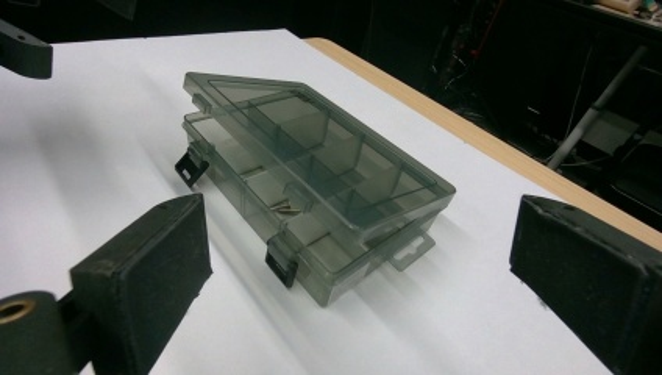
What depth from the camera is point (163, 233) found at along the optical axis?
67 millimetres

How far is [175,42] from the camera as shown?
0.497m

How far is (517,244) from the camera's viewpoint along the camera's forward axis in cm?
8.9

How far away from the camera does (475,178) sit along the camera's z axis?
1.202ft

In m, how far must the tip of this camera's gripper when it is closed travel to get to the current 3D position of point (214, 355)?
0.140

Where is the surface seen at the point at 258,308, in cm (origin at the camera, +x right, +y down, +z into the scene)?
(-4.6, 7.8, 21.6)

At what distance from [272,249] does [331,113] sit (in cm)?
16.8

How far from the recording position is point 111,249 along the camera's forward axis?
0.061 metres

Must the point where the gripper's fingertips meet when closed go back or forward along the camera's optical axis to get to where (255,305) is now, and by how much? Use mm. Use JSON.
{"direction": "forward", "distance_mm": 104}

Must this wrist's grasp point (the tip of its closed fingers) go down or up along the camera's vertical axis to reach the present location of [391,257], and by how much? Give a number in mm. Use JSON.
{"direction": "down", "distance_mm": 39}

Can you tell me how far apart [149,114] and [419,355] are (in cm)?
33.5

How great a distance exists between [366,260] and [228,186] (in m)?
0.123

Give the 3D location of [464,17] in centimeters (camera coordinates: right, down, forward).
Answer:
(68.2, -85.8, 171.5)

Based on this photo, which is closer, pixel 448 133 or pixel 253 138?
pixel 253 138

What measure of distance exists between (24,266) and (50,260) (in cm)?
1.3

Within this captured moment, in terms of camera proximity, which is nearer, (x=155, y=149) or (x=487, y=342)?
(x=487, y=342)

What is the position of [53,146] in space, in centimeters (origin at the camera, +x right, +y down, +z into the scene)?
(-24.1, -3.6, 29.4)

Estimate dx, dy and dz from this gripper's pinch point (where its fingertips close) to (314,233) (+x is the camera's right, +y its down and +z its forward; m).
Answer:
(-0.020, 0.027, 0.132)

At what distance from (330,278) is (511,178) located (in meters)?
0.277

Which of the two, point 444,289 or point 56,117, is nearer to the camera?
point 444,289

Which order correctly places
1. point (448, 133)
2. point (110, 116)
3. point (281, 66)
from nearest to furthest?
point (110, 116) < point (448, 133) < point (281, 66)

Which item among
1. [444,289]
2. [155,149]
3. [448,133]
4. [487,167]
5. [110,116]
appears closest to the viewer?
[444,289]

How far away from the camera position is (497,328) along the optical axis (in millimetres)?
234

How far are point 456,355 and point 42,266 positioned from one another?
268 mm

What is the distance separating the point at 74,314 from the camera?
56 mm

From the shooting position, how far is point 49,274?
0.209 metres

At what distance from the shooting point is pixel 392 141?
0.397 metres
